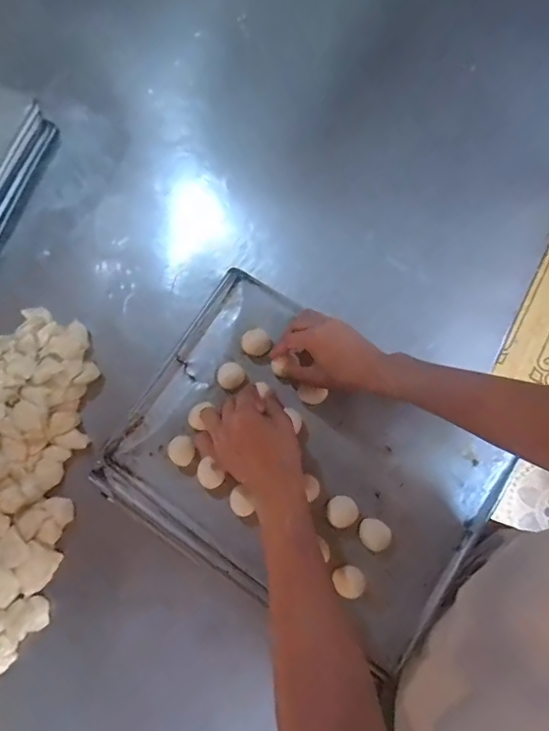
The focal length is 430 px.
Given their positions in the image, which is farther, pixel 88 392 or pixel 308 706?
pixel 88 392

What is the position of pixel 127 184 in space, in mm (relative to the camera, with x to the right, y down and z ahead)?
(-255, -313, 746)

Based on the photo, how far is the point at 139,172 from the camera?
2.460ft

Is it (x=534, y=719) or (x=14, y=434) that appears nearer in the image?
(x=534, y=719)

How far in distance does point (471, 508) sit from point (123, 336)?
55.2 cm

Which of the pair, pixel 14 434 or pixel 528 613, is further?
pixel 14 434

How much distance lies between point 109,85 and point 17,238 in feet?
1.037

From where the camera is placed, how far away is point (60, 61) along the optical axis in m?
0.774

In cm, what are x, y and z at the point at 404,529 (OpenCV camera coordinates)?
(16.3, 20.7, 54.1)

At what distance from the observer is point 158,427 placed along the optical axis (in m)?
0.584

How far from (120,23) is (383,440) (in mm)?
881

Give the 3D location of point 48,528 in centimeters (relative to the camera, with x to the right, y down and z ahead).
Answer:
(-31.1, 22.4, 59.2)

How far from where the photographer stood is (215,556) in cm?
55.4

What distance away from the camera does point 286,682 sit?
36.8 cm

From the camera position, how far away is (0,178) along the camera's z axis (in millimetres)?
696

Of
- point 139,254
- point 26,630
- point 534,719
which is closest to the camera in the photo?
point 534,719

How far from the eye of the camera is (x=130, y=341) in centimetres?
67.4

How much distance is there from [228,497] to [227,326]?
23.5cm

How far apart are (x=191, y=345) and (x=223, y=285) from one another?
0.103m

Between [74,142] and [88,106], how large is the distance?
0.071 m

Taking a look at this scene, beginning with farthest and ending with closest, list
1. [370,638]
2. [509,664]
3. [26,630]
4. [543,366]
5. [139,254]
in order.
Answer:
[543,366]
[139,254]
[26,630]
[370,638]
[509,664]

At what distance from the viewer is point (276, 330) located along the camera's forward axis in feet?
2.073

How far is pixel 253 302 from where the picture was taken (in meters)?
0.620
